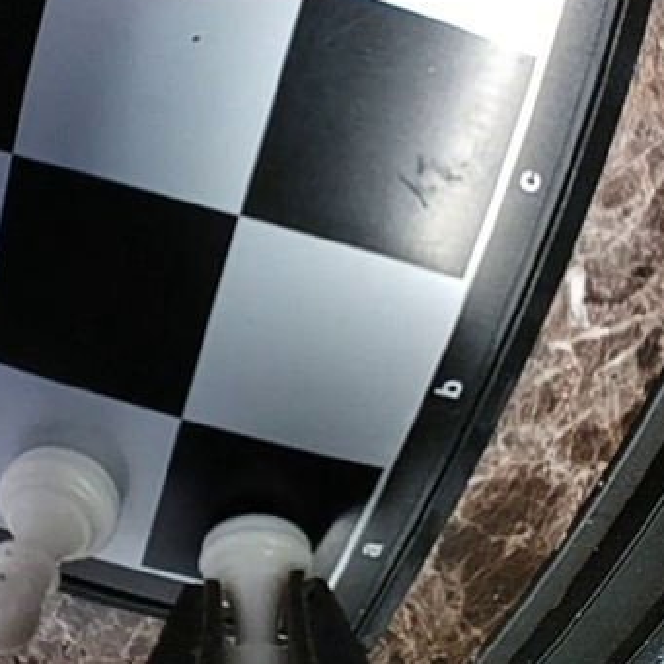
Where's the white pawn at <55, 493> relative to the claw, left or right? Left.
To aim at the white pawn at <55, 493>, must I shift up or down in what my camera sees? Up.
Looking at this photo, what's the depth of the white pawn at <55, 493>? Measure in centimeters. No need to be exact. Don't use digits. Nine centimetres.
